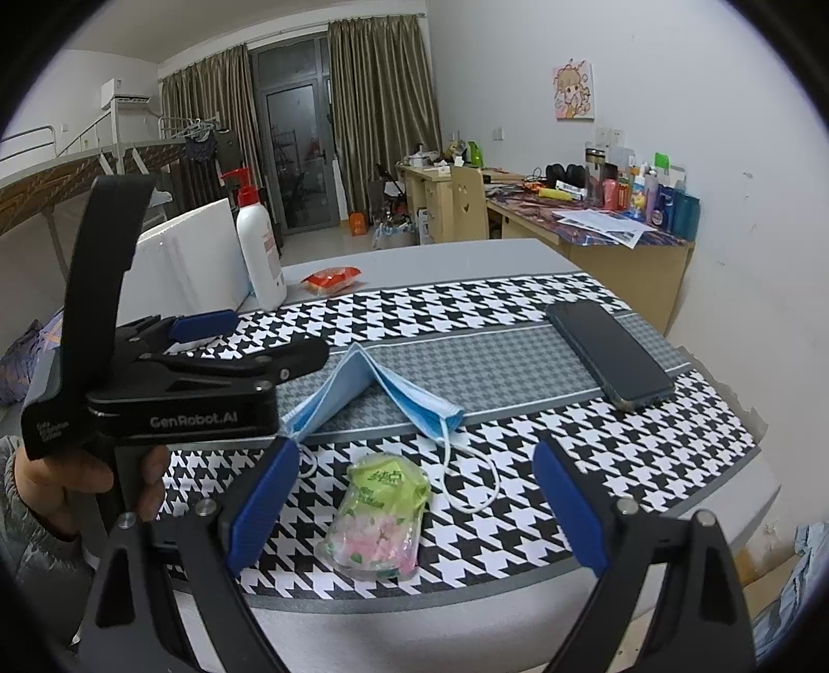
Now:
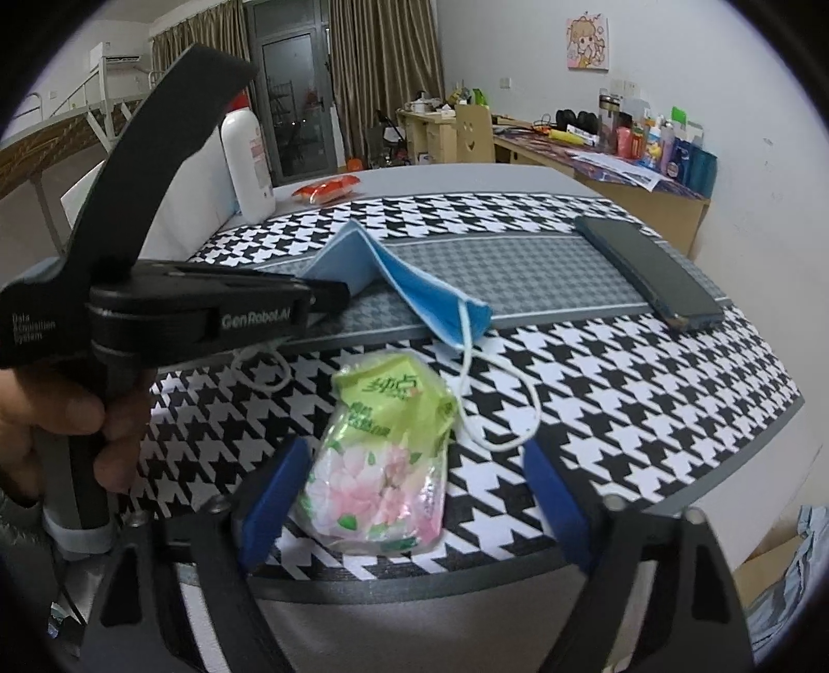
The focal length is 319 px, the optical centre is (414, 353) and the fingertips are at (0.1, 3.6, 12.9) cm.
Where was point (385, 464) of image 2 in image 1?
[380, 524]
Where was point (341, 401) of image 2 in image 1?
[353, 484]
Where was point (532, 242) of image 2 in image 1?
[505, 336]
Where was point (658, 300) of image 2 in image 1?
[607, 385]
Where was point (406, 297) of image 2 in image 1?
[398, 404]
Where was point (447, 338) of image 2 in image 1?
[429, 433]
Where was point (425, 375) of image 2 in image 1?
[406, 470]
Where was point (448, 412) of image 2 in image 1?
[423, 493]
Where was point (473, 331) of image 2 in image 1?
[448, 427]
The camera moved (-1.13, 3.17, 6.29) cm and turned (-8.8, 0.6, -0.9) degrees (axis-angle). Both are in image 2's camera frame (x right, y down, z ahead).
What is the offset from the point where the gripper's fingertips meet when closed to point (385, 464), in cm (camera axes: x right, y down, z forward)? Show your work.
Same point in image 1: (380, 524)
Lens distortion: too large to triangulate
Estimated depth ≈ 10.2 cm
Right of the camera ≈ -1.0 cm
Down from the camera ≈ 3.7 cm
From the fingertips = (right, down, depth) - fingertips = (-1.0, 3.7, 10.2) - (0.1, 3.6, 12.9) = (-1.1, 0.1, -2.7) cm
Is that point where the fingertips would close? maybe
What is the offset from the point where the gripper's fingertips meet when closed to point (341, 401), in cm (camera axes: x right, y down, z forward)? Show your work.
Same point in image 1: (353, 484)
Lens distortion: too large to triangulate
Estimated depth ≈ 11.8 cm
Right of the camera = (x - centre x) * depth / focal length = (341 - 414) * 11.8 / 319 = -2.7 cm
Down from the camera = (y - centre y) * depth / focal length = (401 - 353) * 11.8 / 319 = 1.8 cm
From the fingertips = (right, down, depth) - fingertips = (-2.7, 1.8, 11.8) - (0.1, 3.6, 12.9) = (-2.8, -1.8, -1.1) cm
Is that point where the fingertips would close? no
